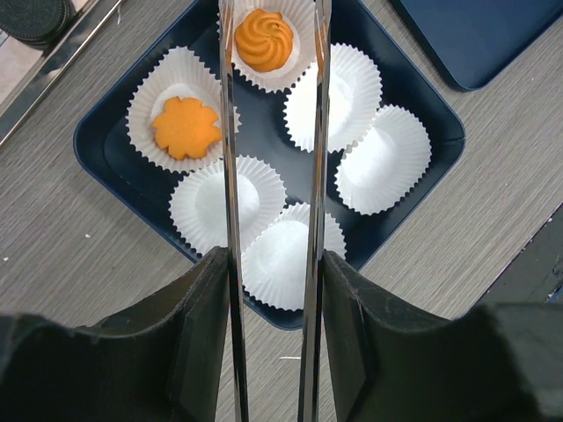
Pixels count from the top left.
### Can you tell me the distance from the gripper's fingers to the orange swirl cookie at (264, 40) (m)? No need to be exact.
0.16 m, roughly.

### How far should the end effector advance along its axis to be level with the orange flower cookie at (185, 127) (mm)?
Estimated 113 mm.

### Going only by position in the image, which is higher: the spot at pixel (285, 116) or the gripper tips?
In the image, the spot at pixel (285, 116) appears higher than the gripper tips.

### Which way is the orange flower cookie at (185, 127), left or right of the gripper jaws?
Should be left.

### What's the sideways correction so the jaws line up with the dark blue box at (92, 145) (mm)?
114 mm left.

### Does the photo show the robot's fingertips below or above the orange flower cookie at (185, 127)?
In the photo, the robot's fingertips are below the orange flower cookie at (185, 127).

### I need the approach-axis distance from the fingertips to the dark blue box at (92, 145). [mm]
88 mm more.

